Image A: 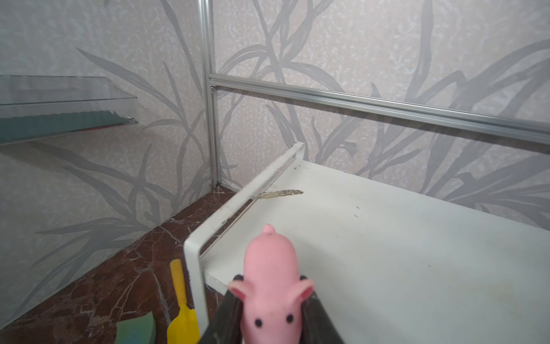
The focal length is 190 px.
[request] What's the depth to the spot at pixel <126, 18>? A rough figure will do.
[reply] In this image, the depth of the spot at pixel <126, 18> is roughly 18 inches.
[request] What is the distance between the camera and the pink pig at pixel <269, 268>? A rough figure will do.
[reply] The pink pig at pixel <269, 268> is at a depth of 3 inches.
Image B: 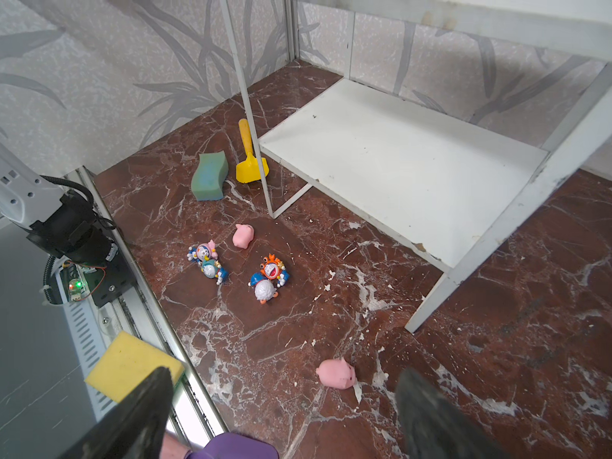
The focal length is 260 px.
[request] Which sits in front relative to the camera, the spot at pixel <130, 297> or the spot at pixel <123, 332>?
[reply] From the camera's viewpoint, the closer of the spot at pixel <130, 297> and the spot at pixel <123, 332> is the spot at pixel <123, 332>.
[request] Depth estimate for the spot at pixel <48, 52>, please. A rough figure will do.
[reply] The distance from the camera to the spot at pixel <48, 52> is 19 inches.
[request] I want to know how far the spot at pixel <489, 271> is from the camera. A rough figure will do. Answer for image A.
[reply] The distance between the lens and the spot at pixel <489, 271> is 6 inches.
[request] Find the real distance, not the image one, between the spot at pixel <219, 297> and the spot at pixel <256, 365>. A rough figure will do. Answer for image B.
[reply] Going straight from the spot at pixel <219, 297> to the spot at pixel <256, 365> covers 5 inches.
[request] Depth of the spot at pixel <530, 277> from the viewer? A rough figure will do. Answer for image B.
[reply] The spot at pixel <530, 277> sits 16 inches from the camera.
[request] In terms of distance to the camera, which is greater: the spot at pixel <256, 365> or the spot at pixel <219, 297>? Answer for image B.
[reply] Between the spot at pixel <219, 297> and the spot at pixel <256, 365>, the one that lies farther from the camera is the spot at pixel <219, 297>.
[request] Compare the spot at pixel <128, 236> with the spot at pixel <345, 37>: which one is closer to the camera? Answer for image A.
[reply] The spot at pixel <128, 236> and the spot at pixel <345, 37> differ in depth, and the closer of them is the spot at pixel <345, 37>.
